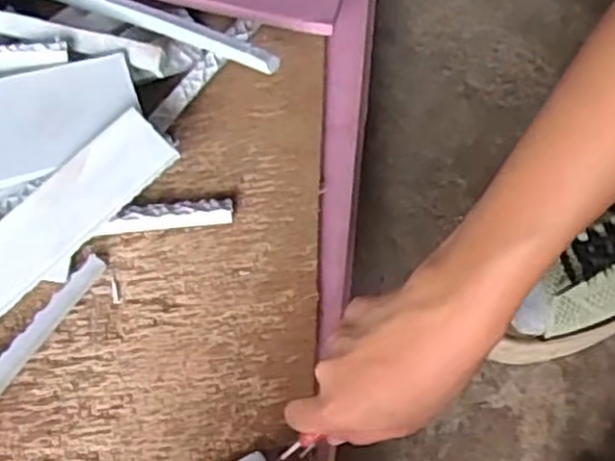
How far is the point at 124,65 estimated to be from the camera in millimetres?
532

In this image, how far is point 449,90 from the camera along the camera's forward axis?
66.2 centimetres

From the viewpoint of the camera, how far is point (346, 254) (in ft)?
1.718

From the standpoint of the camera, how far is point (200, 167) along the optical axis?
21.56 inches

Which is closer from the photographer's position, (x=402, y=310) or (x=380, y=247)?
(x=402, y=310)

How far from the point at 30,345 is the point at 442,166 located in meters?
0.348

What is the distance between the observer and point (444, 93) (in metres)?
0.660

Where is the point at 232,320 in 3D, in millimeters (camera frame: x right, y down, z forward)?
(-50, 60, 495)

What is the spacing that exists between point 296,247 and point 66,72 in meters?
0.197

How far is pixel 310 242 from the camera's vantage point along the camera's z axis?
520 millimetres

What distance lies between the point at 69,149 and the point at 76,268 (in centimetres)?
8.0

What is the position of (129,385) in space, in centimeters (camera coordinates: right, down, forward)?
(-11.5, 10.1, 47.7)

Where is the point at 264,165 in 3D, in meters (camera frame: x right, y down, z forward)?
(-0.031, -0.045, 0.547)

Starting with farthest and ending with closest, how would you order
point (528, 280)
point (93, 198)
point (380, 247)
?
point (380, 247) → point (93, 198) → point (528, 280)

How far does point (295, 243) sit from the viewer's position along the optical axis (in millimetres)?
519

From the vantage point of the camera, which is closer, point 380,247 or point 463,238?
point 463,238

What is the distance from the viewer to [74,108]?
520 mm

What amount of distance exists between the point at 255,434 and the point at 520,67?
15.74 inches

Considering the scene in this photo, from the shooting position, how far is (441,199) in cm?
61.5

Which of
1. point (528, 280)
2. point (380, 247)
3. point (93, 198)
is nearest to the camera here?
point (528, 280)

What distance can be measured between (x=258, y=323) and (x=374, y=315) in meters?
0.142

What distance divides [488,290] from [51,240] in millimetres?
303

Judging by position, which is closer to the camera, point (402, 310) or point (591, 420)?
point (402, 310)
